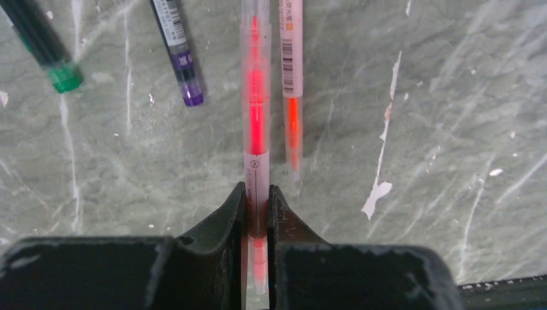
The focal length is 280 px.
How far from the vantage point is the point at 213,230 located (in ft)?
0.276

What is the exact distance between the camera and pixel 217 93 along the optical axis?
14.0 cm

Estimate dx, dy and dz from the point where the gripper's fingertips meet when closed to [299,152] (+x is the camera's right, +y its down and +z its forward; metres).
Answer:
(0.021, -0.020, 0.007)

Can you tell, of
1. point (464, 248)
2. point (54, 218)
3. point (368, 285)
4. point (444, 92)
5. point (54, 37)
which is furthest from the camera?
point (464, 248)

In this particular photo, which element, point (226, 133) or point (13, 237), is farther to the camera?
point (13, 237)

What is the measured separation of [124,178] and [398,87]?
0.161 meters

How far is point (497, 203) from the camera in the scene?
8.04 inches

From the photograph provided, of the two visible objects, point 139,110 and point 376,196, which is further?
point 376,196

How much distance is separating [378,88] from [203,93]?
0.299 ft

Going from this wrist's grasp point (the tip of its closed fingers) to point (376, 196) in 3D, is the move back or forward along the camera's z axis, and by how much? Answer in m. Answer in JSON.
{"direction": "forward", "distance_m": 0.039}

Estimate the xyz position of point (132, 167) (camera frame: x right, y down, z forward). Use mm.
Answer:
(-80, 6, 158)

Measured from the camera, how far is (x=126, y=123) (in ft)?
0.470

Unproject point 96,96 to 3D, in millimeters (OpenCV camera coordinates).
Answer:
(-86, -29, 134)

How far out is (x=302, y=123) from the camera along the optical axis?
0.153 m

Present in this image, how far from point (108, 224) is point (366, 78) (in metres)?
0.180

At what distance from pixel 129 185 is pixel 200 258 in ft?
0.465

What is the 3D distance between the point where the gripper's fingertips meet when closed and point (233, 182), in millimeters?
28

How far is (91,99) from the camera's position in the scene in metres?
0.135

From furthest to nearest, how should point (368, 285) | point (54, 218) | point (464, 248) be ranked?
point (464, 248) → point (54, 218) → point (368, 285)

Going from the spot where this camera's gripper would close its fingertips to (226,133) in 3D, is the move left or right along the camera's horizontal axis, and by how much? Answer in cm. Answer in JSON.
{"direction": "left", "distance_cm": 1.9}

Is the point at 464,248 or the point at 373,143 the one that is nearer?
the point at 373,143

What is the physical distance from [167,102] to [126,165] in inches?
1.85

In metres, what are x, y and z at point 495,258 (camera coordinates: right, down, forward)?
(0.196, 0.090, 0.242)

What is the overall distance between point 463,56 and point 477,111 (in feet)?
0.123

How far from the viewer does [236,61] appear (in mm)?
132

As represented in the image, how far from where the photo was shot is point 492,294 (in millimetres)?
274

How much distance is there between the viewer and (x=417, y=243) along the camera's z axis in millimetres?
220
